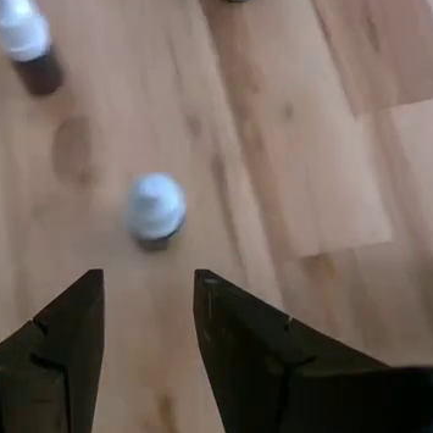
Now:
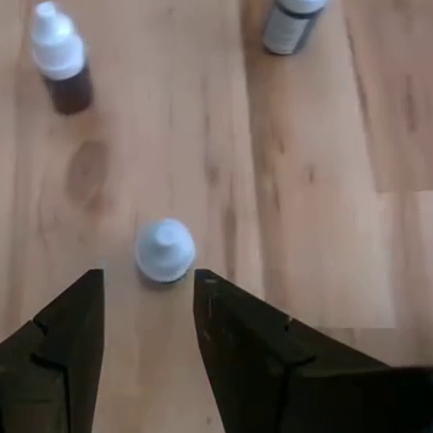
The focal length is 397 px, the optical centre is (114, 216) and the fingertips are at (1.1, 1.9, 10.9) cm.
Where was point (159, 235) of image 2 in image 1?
[146, 187]
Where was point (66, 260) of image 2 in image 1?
[65, 237]
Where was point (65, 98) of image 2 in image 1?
[37, 79]
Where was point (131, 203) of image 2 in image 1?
[119, 170]
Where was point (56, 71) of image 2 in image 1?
[24, 51]
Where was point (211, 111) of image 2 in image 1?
[181, 67]
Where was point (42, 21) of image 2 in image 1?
[0, 2]
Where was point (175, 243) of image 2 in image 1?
[162, 193]
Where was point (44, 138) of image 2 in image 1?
[23, 124]
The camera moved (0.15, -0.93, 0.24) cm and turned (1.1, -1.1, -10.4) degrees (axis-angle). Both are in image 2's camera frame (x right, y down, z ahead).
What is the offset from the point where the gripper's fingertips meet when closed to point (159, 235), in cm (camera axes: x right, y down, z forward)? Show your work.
Match in image 1: (146, 187)
Lens distortion: small
With the camera's turn undone = (146, 187) rotated by (-1.1, 1.1, 10.4) degrees = (158, 202)
Disparity in y = 202 − 235 = -33 px
Pixels from centre = 202 − 216 = -14 px
Depth = (focal length × move down − pixels from centre × move ahead) / disparity = (397 × (-0.93) − (-14) × 0.24) / (-33) = (-369.21 − (-3.36)) / (-33) = -365.85 / (-33) = 11.1 cm
Right of the camera = (x − centre x) × depth / focal length = (159 − 114) × 11.1 / 397 = 1.3 cm
Down from the camera = (y − centre y) × depth / focal length = (235 − 216) × 11.1 / 397 = 0.5 cm
From the fingertips = (right, down, depth) − fingertips = (1.3, 0.5, 11.1) − (1.1, 1.9, 10.9) = (0.2, -1.4, 0.2) cm
Is that point where the fingertips would close? maybe
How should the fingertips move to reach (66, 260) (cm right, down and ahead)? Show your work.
Match in image 1: (65, 237)
Lens distortion: small
With the camera's turn undone = (65, 237) rotated by (-1.1, 1.1, 10.4) degrees = (69, 236)
Disparity in y = 236 − 260 = -24 px
Pixels from centre = 236 − 216 = 20 px
Depth = (focal length × move down − pixels from centre × move ahead) / disparity = (397 × (-0.93) − 20 × 0.24) / (-24) = (-369.21 − 4.8) / (-24) = -374.01 / (-24) = 15.6 cm
Right of the camera = (x − centre x) × depth / focal length = (66 − 114) × 15.6 / 397 = -1.9 cm
Down from the camera = (y − centre y) × depth / focal length = (260 − 216) × 15.6 / 397 = 1.7 cm
From the fingertips = (right, down, depth) − fingertips = (-1.9, 1.7, 15.6) − (1.1, 1.9, 10.9) = (-3.0, -0.2, 4.7) cm
Is that point where the fingertips would close? no
